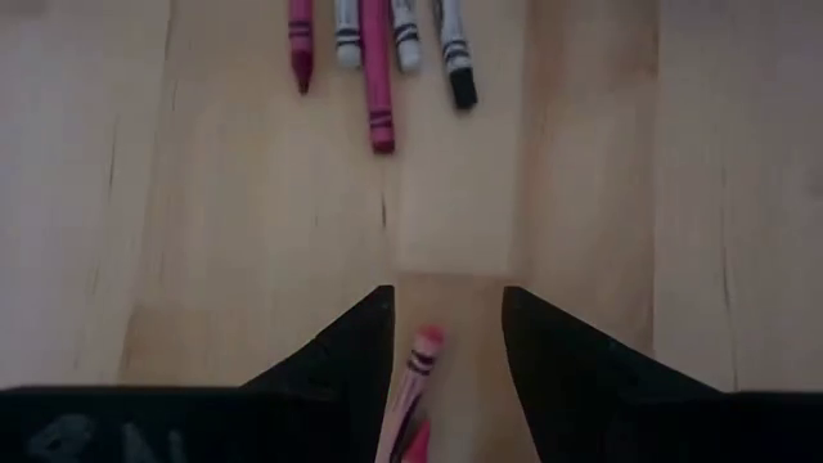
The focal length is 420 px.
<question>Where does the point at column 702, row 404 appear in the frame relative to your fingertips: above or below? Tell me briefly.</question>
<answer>In the frame, the point at column 702, row 404 is below the fingertips.</answer>
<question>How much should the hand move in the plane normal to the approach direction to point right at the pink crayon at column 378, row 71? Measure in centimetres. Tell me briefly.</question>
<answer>It's 2.3cm to the left and 6.0cm up.</answer>
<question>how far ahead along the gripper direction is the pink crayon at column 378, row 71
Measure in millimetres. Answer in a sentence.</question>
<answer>The approach-axis offset between the TCP and the pink crayon at column 378, row 71 is 60mm.</answer>
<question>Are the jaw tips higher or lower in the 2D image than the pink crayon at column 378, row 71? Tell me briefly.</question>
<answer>In the 2D image, the jaw tips appear lower than the pink crayon at column 378, row 71.</answer>
